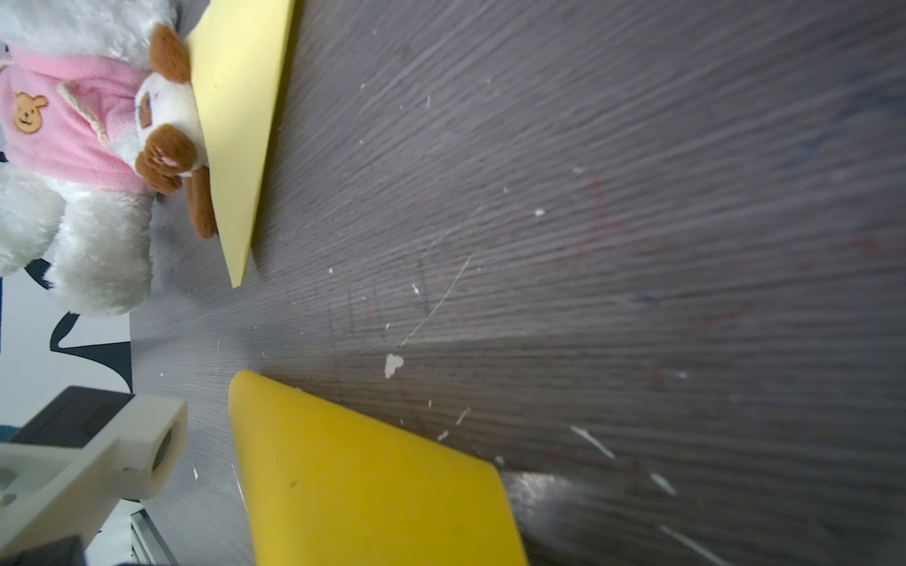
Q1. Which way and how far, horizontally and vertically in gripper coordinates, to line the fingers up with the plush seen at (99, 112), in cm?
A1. 29.4 centimetres left / 9.1 centimetres up

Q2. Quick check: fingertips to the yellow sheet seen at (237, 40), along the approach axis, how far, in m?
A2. Approximately 0.134 metres

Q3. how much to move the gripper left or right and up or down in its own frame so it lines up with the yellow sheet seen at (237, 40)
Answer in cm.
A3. 10.4 centimetres left / 12.1 centimetres up

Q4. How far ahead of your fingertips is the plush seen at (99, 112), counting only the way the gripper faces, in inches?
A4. Approximately 9.5 inches

